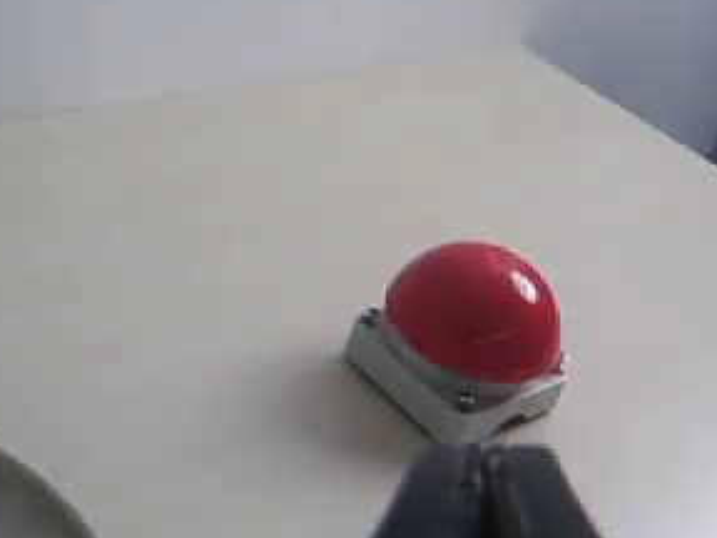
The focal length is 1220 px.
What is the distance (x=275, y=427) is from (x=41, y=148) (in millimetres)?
251

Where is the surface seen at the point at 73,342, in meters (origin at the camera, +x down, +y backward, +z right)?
(0.033, -0.580, -0.129)

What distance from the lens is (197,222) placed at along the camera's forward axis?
691mm

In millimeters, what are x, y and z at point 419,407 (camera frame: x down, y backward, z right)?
(66, -586, 29)

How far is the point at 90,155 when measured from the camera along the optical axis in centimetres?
72.1

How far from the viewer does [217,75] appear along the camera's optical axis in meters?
0.820

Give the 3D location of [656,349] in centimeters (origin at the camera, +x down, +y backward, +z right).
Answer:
(4.7, -70.2, 17.3)

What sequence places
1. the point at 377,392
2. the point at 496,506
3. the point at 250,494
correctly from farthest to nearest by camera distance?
the point at 377,392, the point at 250,494, the point at 496,506

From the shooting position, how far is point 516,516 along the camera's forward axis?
3.91 inches

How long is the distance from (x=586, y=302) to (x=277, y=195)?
0.195 m

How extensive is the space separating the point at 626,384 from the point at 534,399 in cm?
8.4

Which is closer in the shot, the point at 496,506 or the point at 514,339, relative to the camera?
the point at 496,506

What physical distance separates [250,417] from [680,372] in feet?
0.862

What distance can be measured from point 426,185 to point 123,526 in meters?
0.367

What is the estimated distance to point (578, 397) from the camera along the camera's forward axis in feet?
2.107

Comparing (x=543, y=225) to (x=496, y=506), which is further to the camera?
(x=543, y=225)

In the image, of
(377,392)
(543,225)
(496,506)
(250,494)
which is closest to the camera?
(496,506)

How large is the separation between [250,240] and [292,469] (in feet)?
0.588

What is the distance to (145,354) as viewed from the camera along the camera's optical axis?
0.584 metres

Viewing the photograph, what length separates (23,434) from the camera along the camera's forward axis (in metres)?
0.523

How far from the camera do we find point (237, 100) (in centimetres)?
83.2

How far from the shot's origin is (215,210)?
70.6cm
